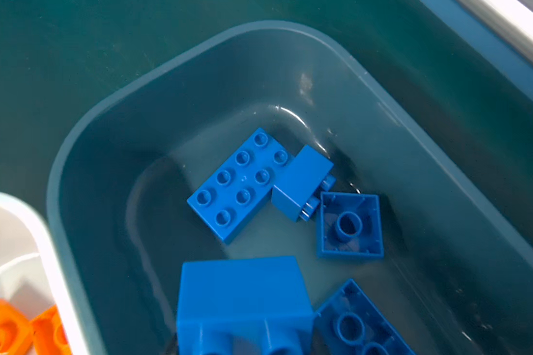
Input: What's the blue brick @ (231,196)'s width?
Output: The true width of the blue brick @ (231,196) is 34 mm.
Input: camera to the blue brick @ (231,196) distance pls
Output: The distance between the camera and the blue brick @ (231,196) comes out to 191 mm.
Input: How much length does the blue brick @ (231,196) have?
Output: The actual length of the blue brick @ (231,196) is close to 62 mm.
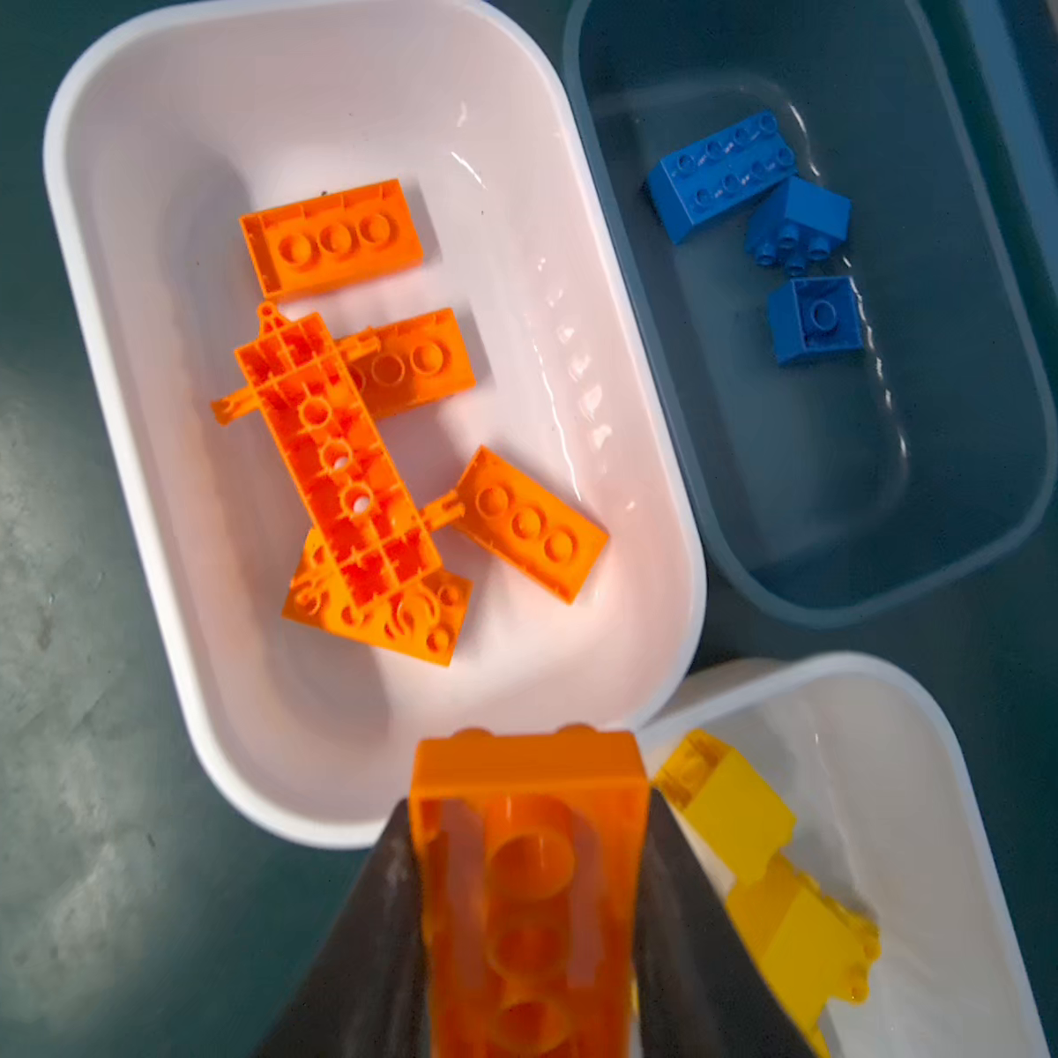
Input: What's the orange brick @ (324,244)'s width?
Output: The true width of the orange brick @ (324,244) is 36 mm.
Input: camera to the orange brick @ (324,244) distance pls
Output: The distance between the camera and the orange brick @ (324,244) comes out to 239 mm.
Input: How much length does the orange brick @ (324,244) have?
Output: The actual length of the orange brick @ (324,244) is close to 65 mm.
